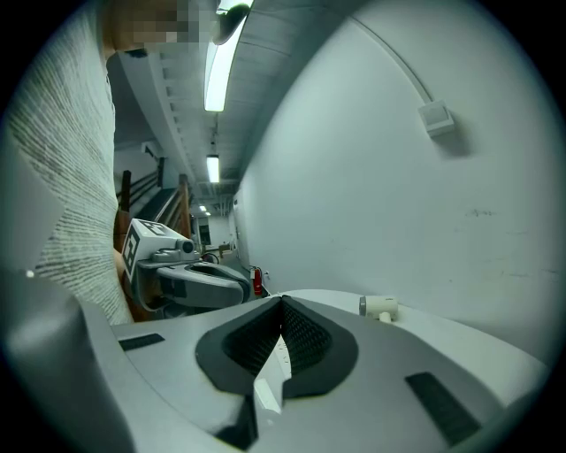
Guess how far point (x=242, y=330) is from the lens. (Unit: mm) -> approx. 66 mm
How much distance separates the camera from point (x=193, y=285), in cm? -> approx. 10.7 cm
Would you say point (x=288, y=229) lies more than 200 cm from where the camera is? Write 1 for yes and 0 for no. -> 0
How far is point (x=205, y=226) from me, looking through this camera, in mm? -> approx. 3642 mm
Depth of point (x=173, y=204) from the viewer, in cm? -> approx. 160.1 cm
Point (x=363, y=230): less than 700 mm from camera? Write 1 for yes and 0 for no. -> 1
